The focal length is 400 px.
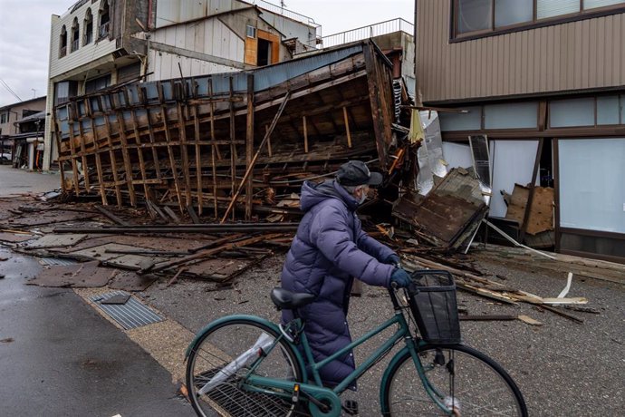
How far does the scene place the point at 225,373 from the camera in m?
2.72

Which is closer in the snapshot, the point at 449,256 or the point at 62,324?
the point at 62,324

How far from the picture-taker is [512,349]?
4059mm

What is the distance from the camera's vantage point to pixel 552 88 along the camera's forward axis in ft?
26.7

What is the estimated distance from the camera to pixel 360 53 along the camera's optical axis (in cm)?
829

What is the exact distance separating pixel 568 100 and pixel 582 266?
3.40 m

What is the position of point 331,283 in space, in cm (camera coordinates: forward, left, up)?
(254, -12, -47)

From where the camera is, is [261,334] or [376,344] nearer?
[261,334]

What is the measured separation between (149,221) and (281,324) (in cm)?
883

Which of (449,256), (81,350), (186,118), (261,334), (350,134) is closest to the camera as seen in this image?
(261,334)

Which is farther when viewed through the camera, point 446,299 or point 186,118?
point 186,118

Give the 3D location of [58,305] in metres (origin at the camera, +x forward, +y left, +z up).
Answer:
(4.96, 3.14, -1.20)

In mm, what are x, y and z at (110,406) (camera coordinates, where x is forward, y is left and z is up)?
(2961, 1489, -1462)

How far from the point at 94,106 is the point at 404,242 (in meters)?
11.0

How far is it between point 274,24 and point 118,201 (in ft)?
52.9

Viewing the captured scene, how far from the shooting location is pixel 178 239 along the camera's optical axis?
27.4 feet

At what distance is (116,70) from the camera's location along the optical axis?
21094mm

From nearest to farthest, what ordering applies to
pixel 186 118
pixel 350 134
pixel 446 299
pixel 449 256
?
pixel 446 299
pixel 449 256
pixel 350 134
pixel 186 118

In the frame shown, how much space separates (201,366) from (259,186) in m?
7.57

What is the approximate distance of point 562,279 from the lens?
6500 mm

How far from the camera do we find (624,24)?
24.4 feet

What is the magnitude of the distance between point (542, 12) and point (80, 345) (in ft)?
32.7

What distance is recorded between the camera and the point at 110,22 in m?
19.9
